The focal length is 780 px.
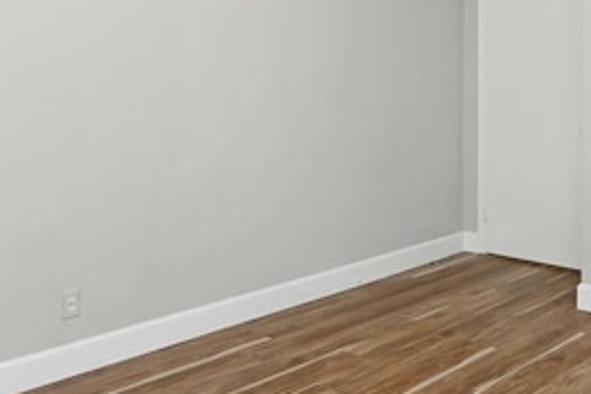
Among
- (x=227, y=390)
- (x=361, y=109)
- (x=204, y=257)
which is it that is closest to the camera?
(x=227, y=390)

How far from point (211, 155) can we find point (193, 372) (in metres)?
1.11

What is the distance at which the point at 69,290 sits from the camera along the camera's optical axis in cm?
353

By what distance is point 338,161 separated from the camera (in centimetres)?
464

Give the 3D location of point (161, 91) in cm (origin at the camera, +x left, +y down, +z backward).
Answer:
(62, -50, -379)

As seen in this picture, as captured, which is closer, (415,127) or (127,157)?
(127,157)

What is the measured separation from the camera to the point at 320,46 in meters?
4.48

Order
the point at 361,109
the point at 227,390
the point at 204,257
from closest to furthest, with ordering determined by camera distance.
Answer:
the point at 227,390, the point at 204,257, the point at 361,109

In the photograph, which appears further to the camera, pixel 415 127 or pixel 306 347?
pixel 415 127

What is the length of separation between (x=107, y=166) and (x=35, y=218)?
1.30ft

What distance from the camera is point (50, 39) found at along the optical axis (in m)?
3.40

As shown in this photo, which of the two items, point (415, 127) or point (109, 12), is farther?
point (415, 127)

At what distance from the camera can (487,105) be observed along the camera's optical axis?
534cm

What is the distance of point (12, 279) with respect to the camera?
3356 mm

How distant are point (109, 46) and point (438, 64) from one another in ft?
7.98

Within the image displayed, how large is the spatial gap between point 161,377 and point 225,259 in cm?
80

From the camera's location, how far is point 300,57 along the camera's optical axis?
4.38 m

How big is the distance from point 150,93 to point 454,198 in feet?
8.28

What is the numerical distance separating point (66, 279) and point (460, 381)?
1.76 meters

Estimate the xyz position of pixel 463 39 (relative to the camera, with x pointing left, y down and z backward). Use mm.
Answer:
(-1185, -1110, -5385)

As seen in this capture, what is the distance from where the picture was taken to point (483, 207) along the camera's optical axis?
17.9 feet

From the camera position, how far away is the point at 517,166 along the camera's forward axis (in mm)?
5226

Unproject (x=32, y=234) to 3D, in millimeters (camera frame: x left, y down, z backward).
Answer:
(1089, 156, -3409)
